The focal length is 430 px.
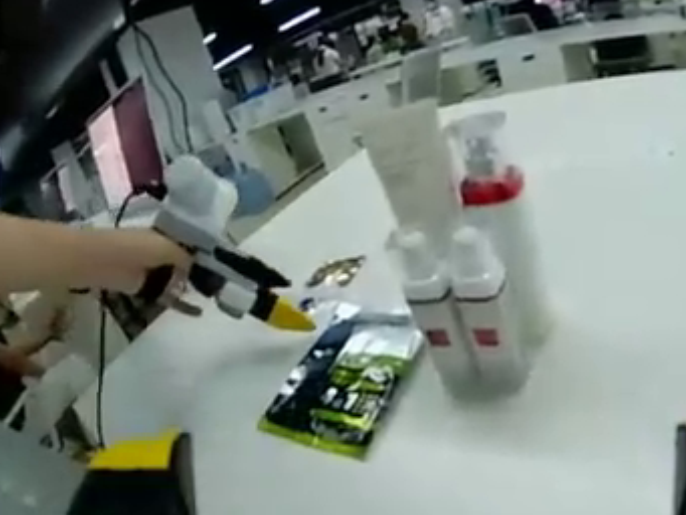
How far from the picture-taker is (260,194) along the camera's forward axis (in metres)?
3.734

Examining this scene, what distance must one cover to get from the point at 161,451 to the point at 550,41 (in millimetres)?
2660

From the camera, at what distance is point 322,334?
0.409 meters

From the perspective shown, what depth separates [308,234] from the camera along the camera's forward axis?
68.2 cm

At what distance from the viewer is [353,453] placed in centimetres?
27.0

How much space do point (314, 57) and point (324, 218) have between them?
4.885 meters

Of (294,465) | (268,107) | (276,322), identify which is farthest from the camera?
(268,107)

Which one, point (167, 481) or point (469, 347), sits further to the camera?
point (469, 347)

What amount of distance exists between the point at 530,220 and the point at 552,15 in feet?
12.945

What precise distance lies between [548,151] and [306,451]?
54.0cm

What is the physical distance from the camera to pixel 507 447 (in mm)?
221

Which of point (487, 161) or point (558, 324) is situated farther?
point (558, 324)

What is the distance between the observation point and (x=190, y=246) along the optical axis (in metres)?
0.379

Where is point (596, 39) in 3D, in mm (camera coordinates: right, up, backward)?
(1338, 1226, -1788)

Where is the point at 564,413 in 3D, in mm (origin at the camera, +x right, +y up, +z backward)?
(131, -98, -220)

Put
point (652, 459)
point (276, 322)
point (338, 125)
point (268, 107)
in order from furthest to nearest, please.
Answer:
point (268, 107) → point (338, 125) → point (276, 322) → point (652, 459)

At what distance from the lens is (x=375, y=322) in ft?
1.278

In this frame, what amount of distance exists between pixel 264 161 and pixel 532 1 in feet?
9.837

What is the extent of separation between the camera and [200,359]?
479 mm

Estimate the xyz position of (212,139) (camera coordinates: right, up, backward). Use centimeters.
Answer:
(-129.8, 110.3, -384.4)

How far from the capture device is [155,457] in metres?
0.089

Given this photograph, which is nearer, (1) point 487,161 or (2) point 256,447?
(1) point 487,161

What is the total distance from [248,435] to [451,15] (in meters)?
5.370
